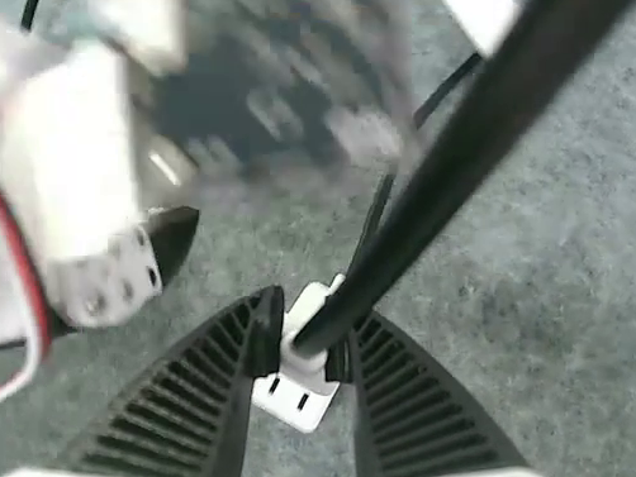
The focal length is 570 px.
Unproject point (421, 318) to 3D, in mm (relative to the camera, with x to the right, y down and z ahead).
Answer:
(44, 34, 246)

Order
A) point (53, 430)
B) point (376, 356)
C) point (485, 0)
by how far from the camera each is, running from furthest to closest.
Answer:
point (485, 0)
point (53, 430)
point (376, 356)

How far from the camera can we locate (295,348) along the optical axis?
122 millimetres

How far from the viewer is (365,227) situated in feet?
0.843

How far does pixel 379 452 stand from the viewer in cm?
8.6

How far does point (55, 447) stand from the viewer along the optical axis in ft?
0.745

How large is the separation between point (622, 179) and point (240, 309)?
214 mm

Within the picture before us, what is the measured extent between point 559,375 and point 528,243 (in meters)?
0.056

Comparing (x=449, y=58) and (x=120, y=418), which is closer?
(x=120, y=418)

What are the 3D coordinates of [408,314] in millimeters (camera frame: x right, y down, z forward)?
(39, 32, 246)

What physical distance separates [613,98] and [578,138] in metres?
0.029

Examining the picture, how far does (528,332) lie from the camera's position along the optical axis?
0.245 metres

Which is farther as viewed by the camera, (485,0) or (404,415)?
(485,0)

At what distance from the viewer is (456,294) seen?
0.815ft

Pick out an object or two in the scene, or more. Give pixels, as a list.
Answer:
- white plug (295, 384)

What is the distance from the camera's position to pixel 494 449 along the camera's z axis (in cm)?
8.5

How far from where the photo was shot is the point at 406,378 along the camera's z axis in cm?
10.2

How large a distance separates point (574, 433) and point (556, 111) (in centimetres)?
14.3
